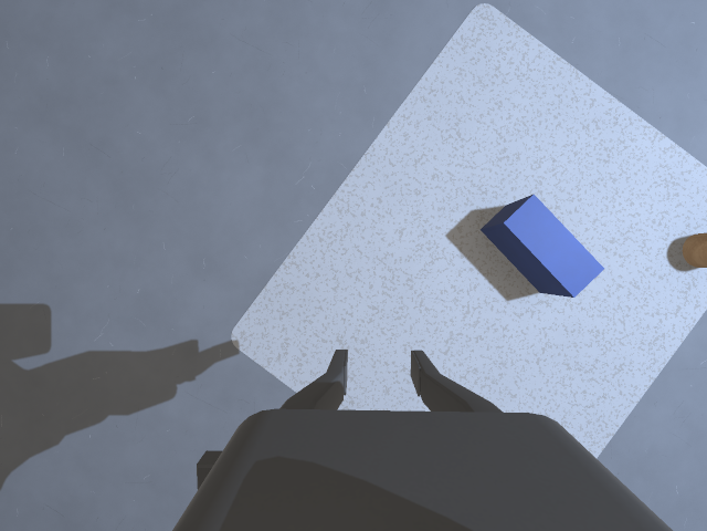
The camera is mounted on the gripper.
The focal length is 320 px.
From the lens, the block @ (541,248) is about 27.1 cm away.
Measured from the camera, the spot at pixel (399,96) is 32.1 cm away.
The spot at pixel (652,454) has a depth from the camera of 32.1 cm.
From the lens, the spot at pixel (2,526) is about 31.7 cm away.
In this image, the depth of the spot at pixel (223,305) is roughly 31.9 cm.
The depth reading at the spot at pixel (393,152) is 32.1 cm.
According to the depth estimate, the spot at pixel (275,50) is 32.1 cm from the camera.
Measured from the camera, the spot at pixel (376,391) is 31.9 cm away.
